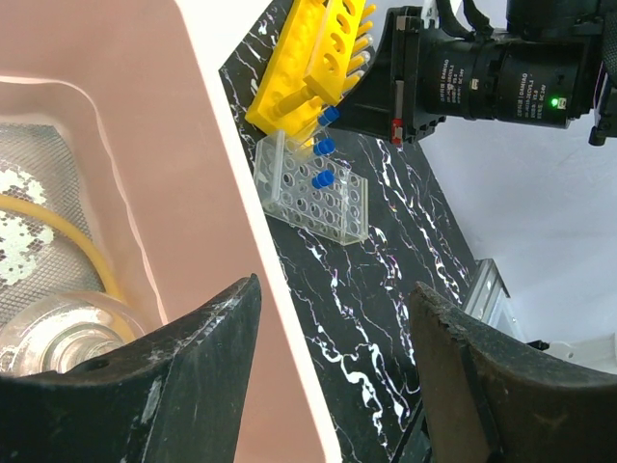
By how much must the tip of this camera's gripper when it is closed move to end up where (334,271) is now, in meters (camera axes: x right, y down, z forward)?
(0.020, 0.024, 0.311)

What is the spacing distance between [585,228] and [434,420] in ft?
2.210

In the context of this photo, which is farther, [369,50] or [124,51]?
[369,50]

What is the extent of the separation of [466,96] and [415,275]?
326 millimetres

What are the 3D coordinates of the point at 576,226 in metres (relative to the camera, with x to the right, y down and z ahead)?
(0.435, -0.009, 0.641)

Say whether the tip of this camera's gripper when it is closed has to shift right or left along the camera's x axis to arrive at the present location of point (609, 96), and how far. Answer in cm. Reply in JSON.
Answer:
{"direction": "right", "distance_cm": 17.0}

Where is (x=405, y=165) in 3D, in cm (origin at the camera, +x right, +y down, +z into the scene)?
(14.8, -10.0, 62.7)

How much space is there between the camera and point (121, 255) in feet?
0.921

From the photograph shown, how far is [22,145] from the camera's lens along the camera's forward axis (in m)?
0.265

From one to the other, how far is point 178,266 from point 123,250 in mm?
51

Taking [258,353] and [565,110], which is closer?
[258,353]

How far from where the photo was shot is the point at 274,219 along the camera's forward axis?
416 mm

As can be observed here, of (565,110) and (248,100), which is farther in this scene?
(248,100)

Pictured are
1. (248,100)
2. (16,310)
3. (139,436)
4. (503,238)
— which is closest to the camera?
(139,436)

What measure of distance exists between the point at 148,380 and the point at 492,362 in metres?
0.059

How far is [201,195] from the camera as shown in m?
0.228

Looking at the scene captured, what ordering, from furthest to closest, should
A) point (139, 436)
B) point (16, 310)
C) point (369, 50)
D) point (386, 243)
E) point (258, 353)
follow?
point (369, 50) → point (386, 243) → point (16, 310) → point (258, 353) → point (139, 436)

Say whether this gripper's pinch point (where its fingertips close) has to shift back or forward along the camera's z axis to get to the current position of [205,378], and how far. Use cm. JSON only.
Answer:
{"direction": "back", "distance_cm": 5.5}

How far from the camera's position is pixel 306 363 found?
0.690ft

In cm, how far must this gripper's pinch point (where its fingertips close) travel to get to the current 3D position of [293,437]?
11.1

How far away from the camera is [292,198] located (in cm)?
40.5

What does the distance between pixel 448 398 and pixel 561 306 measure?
2.545 ft

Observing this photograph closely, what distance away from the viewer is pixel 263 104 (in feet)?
1.394

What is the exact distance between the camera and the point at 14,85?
0.816ft

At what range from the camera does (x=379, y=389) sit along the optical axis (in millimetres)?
466

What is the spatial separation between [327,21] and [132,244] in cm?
28.0

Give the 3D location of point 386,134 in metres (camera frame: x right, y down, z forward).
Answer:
(0.066, -0.082, 0.349)
